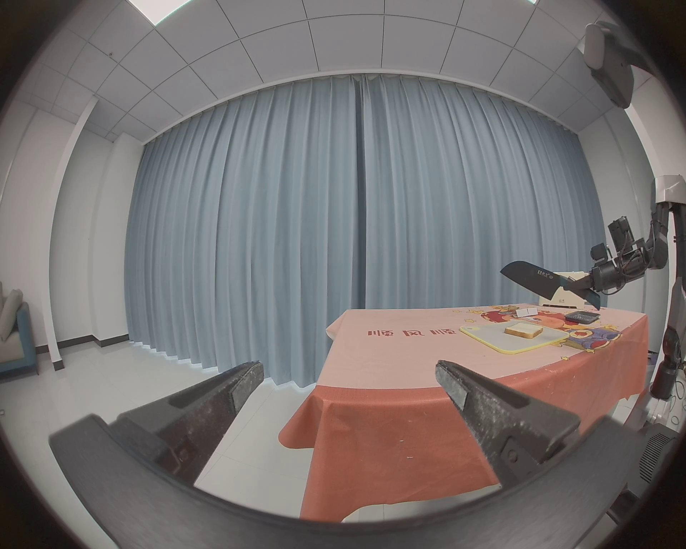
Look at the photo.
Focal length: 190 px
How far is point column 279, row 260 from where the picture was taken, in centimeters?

131.5 cm.

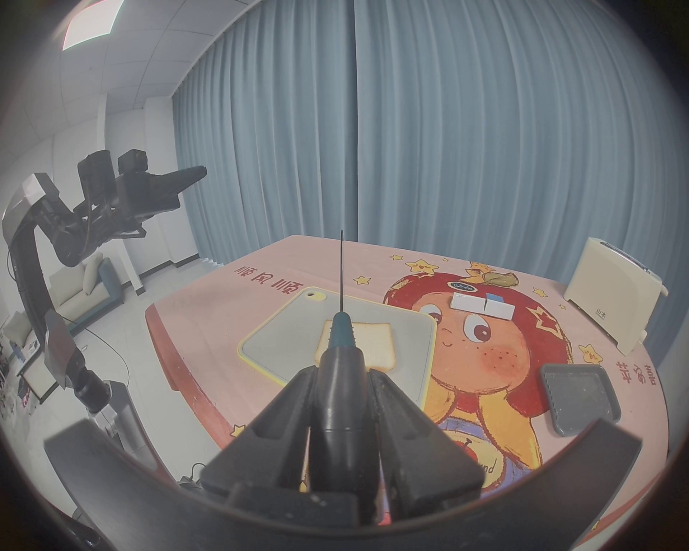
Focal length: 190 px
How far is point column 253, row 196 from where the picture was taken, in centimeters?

147.4 cm.

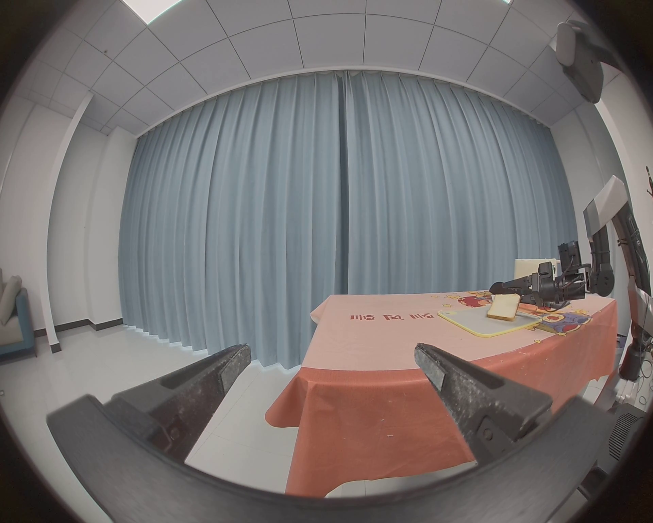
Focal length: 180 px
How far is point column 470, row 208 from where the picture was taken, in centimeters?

113.4 cm.

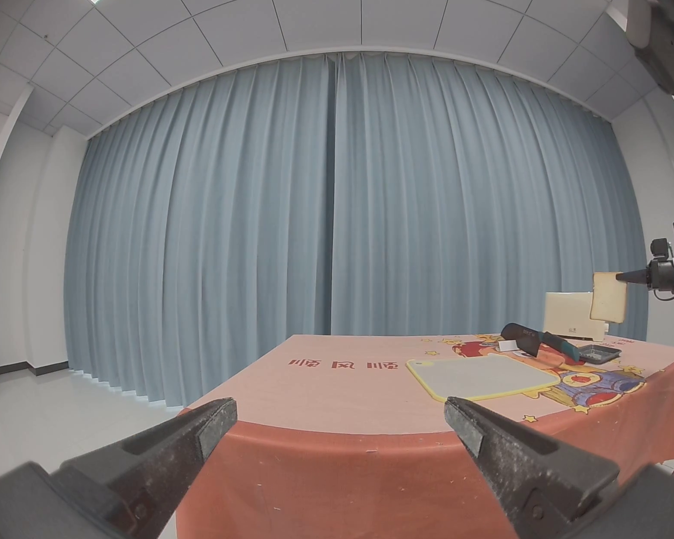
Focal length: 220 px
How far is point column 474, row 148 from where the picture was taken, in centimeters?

127.8 cm.

